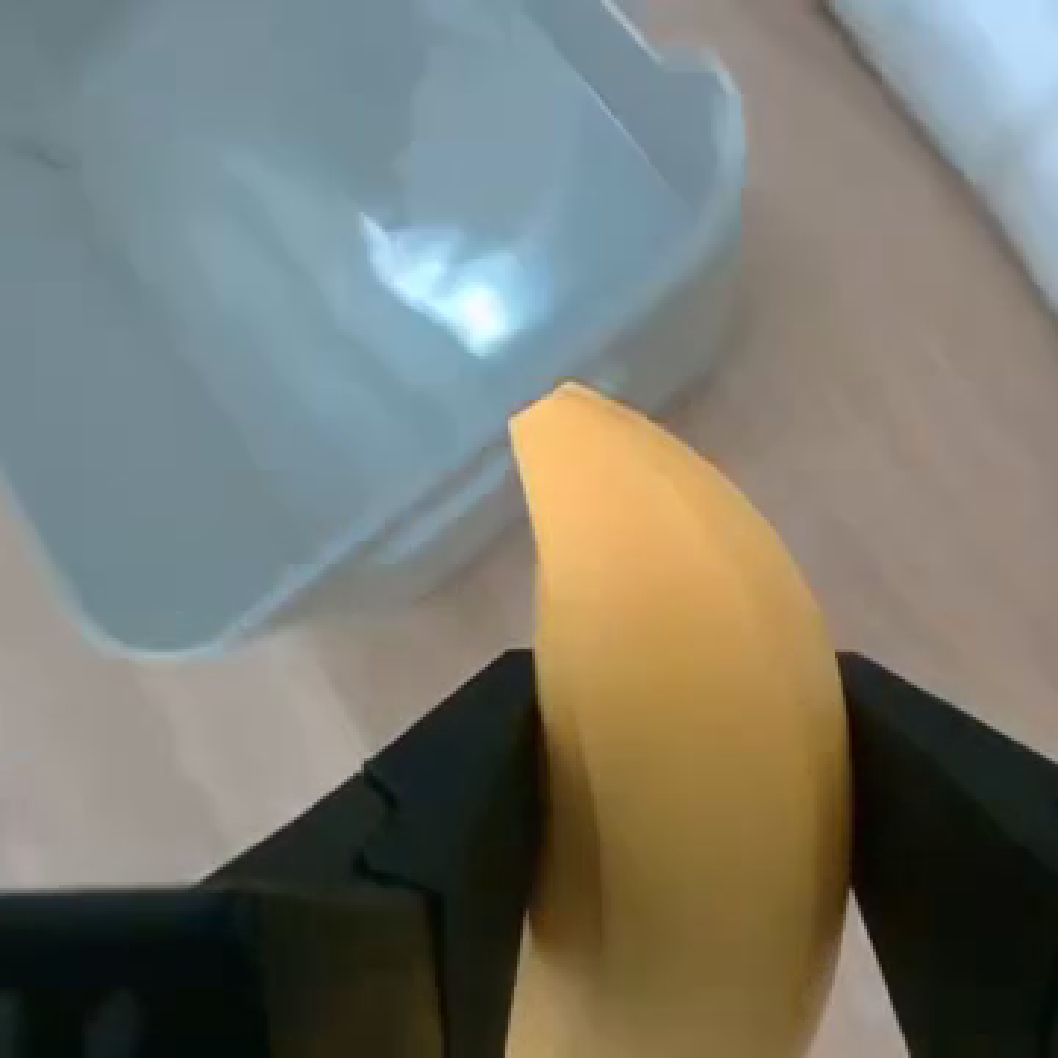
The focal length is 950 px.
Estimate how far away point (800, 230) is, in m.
0.217
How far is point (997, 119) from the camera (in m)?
0.186
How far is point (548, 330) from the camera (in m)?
0.230
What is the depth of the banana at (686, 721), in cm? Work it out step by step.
True size ≈ 2.9 cm
Endpoints: (540, 721), (843, 722)
Apparent size = √((843 - 540)² + (722 - 721)²) = 303 px
Depth = focal length · true size / apparent size = 950 · 2.9 / 303 = 9.1 cm
